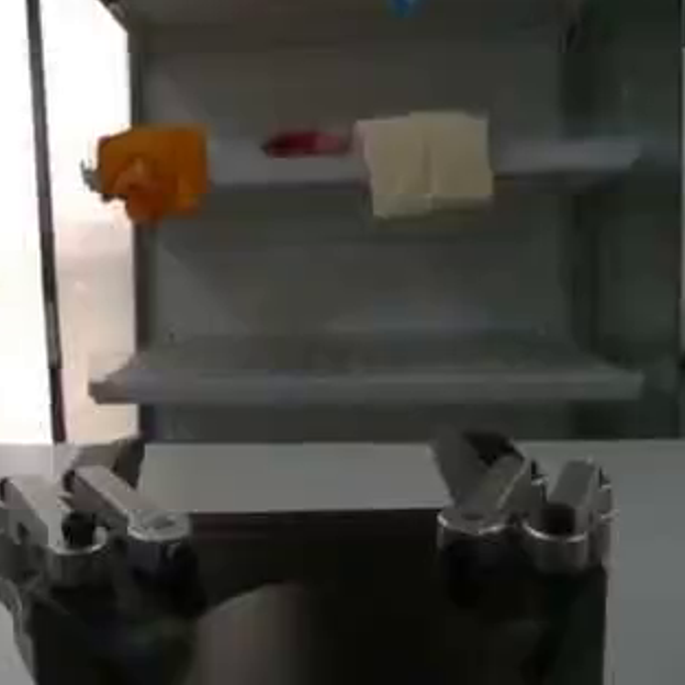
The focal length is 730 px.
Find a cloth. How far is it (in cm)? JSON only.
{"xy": [427, 148], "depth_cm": 114.0}
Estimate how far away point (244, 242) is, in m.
1.557
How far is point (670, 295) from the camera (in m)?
1.053
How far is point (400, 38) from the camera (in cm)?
150.5
